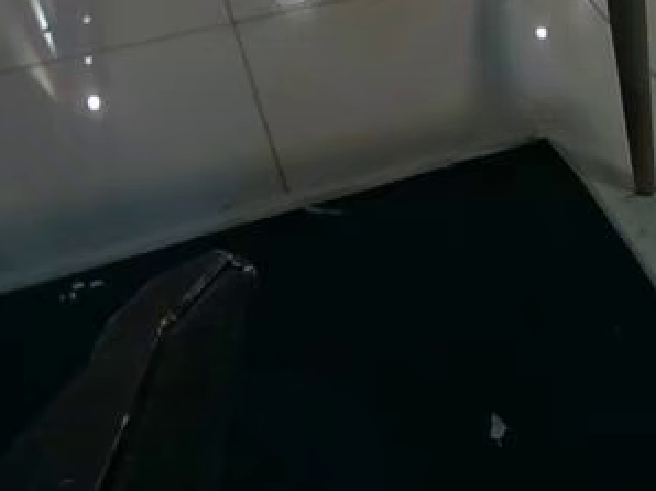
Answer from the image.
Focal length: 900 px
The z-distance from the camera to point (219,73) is 51.8 inches.
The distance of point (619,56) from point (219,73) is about 23.8 inches.
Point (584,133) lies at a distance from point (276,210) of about 16.2 inches.
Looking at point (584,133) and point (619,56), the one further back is point (584,133).
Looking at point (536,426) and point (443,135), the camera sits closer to point (536,426).
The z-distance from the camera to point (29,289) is 42.7 inches.
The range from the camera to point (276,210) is 44.2 inches.
